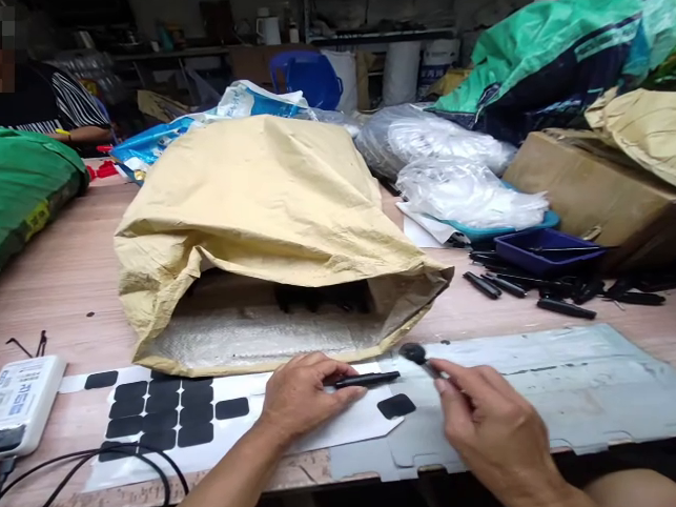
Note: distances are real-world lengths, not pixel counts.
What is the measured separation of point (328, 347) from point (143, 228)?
0.338 metres

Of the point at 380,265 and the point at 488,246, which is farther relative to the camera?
the point at 488,246

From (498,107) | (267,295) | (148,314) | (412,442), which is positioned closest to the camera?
(412,442)

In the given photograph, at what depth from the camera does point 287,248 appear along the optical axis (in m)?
0.419

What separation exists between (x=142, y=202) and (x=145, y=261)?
0.120m

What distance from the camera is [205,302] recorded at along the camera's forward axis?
50.2 centimetres

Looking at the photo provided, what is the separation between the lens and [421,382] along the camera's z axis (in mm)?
392

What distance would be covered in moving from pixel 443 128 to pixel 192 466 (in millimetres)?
913

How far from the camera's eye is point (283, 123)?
1.968ft

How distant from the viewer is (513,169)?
780 mm

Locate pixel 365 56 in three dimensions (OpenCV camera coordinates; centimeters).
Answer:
(23.4, -252.3, 349.1)

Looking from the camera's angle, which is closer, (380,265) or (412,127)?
(380,265)

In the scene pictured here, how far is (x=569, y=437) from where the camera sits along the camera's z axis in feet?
1.148

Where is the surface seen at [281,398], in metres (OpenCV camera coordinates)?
(-0.060, 0.204, 0.325)

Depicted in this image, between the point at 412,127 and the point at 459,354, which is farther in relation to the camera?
the point at 412,127

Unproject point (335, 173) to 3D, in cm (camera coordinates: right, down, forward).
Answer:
(-0.7, -15.8, 51.5)

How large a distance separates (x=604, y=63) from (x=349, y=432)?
0.916 metres

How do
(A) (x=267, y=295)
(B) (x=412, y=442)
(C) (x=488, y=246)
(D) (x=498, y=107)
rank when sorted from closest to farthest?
1. (B) (x=412, y=442)
2. (A) (x=267, y=295)
3. (C) (x=488, y=246)
4. (D) (x=498, y=107)

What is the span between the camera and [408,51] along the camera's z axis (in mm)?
3502

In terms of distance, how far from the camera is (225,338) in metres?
0.443

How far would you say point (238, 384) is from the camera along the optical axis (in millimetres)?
384

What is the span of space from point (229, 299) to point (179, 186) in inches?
9.74

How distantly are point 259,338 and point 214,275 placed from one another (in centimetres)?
18.4
